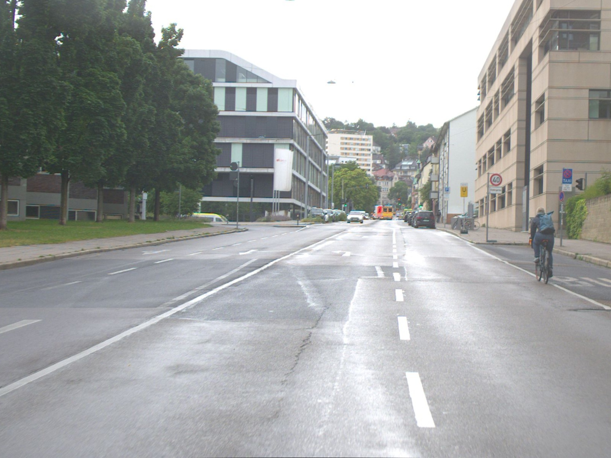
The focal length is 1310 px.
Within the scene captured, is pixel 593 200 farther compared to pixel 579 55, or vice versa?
pixel 579 55

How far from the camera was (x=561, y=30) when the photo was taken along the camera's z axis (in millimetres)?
75613

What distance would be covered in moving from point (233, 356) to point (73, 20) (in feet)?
152

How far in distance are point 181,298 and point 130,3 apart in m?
50.9

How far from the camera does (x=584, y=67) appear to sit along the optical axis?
7477cm

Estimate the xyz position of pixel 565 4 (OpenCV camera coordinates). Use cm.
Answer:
(1488, -1277, 7494)

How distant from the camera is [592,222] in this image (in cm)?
6526

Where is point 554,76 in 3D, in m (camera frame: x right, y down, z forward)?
(14.80, -9.02, 77.84)

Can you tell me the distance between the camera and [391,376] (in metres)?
11.8

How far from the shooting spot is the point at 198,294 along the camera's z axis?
72.5 ft

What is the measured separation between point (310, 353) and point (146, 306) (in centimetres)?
642

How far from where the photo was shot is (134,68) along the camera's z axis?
6998 centimetres

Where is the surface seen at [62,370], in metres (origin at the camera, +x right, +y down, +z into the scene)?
(-2.25, 1.29, 12.08)

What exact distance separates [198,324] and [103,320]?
1.36 meters

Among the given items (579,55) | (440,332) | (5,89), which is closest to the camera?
(440,332)

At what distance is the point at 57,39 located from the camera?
187ft

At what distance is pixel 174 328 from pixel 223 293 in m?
6.11

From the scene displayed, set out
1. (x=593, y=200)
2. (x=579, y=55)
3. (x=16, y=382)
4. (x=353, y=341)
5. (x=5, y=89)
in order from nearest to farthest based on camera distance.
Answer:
(x=16, y=382) < (x=353, y=341) < (x=5, y=89) < (x=593, y=200) < (x=579, y=55)

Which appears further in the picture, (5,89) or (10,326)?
(5,89)

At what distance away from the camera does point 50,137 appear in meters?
57.0

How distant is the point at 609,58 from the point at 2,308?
60.8 metres

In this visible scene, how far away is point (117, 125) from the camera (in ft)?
221

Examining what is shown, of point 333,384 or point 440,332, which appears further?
point 440,332
